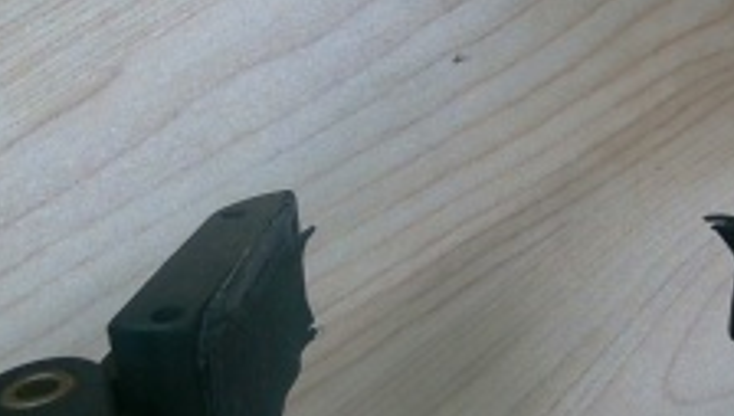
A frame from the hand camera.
Prompt: is pixel x=352, y=384 further away than 7 cm from cam
Options: Yes | No
Response: Yes

Prompt: what is distance between pixel x=352, y=99 and pixel x=352, y=384
Options: 11.5 cm | 6.2 cm
Response: 6.2 cm

Prompt: Along the viewing direction, how far away is pixel x=411, y=237?
Options: 23.7 cm | 15.4 cm
Response: 15.4 cm

